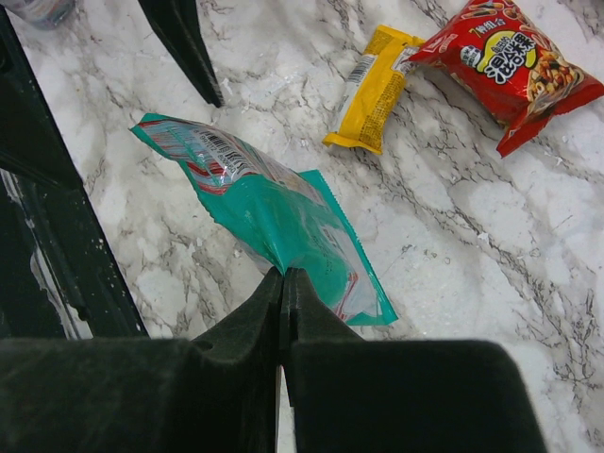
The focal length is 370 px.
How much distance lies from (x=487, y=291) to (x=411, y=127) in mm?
156

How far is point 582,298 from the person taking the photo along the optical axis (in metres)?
0.302

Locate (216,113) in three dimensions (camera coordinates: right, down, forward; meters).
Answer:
(-0.084, -0.111, 0.358)

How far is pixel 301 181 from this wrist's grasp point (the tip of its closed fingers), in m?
0.088

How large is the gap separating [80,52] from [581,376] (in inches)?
21.95

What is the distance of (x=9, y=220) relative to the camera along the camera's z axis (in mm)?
375

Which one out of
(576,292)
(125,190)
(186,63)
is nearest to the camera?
(186,63)

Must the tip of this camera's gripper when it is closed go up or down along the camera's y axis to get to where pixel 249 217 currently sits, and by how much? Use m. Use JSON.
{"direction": "up", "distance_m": 0.023}

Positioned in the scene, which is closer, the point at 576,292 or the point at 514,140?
the point at 514,140

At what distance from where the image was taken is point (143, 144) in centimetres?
36.6

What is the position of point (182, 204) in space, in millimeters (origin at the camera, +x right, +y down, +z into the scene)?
(-116, -23, 355)

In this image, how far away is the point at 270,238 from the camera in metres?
0.144

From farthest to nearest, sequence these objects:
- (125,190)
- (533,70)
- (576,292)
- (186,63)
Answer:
(125,190) → (576,292) → (533,70) → (186,63)

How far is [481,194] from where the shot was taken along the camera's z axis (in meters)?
0.320

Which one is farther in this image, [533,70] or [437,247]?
[437,247]

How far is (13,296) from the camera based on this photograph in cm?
36.6

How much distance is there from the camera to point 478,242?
31.7cm

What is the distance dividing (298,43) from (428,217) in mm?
205

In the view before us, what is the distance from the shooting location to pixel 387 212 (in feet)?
1.080

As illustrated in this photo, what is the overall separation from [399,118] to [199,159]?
22.8 cm

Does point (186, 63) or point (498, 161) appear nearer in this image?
point (186, 63)

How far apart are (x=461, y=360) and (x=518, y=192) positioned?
0.333 m

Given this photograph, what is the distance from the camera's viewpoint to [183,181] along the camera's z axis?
35.7 cm

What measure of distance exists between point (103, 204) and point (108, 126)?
0.079 meters

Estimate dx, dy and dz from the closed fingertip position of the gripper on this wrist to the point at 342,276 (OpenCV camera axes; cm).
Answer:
(2.6, 0.6, 3.7)

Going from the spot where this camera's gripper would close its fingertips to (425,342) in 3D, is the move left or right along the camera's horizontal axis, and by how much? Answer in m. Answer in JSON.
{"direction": "right", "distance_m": 0.018}

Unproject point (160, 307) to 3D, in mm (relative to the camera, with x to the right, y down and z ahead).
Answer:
(-134, 74, 348)
